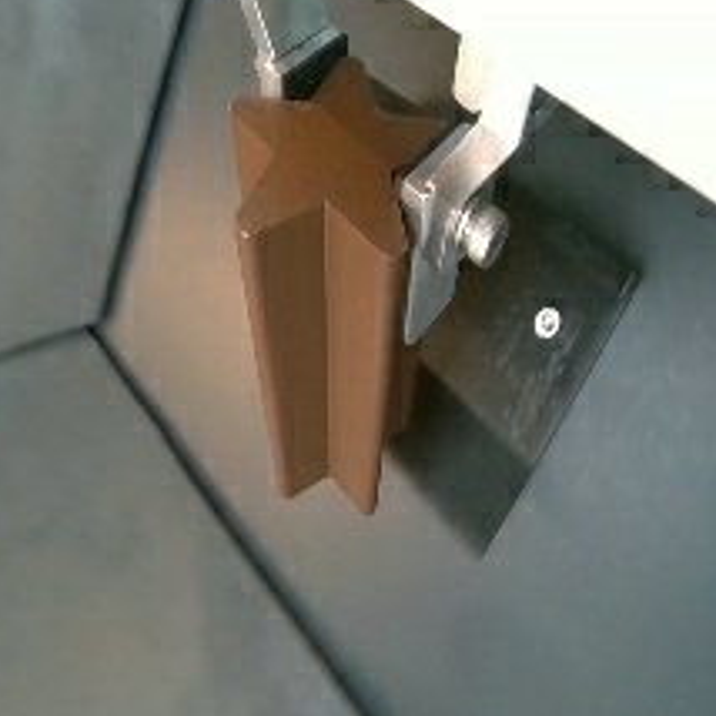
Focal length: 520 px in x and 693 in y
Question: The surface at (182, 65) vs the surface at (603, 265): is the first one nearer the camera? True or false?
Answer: false

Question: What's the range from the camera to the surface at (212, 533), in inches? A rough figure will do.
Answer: 13 in.

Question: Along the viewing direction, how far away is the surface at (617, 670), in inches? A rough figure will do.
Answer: 9 in, roughly.

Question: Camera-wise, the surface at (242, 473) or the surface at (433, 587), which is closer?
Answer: The surface at (433, 587) is nearer.

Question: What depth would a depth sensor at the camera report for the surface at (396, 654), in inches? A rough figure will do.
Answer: Approximately 11 in.

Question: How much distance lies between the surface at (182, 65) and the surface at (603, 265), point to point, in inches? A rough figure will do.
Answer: Around 11 in, point to point.

